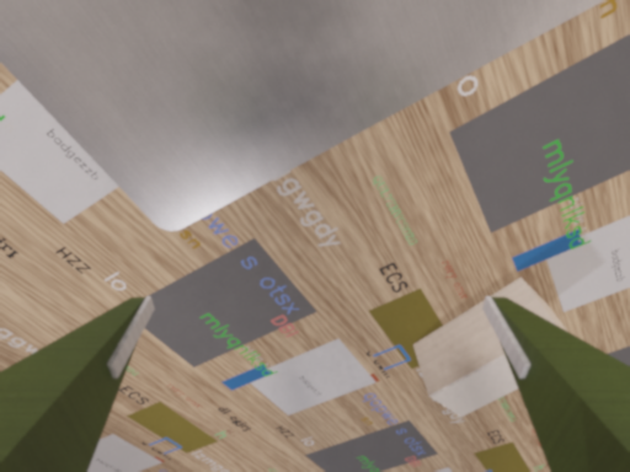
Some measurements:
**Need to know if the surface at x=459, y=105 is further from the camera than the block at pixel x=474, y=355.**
no

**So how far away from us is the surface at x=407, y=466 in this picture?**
344 mm

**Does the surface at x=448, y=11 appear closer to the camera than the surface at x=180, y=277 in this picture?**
yes

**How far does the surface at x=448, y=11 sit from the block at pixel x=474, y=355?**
173 mm

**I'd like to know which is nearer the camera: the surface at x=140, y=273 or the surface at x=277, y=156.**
the surface at x=277, y=156

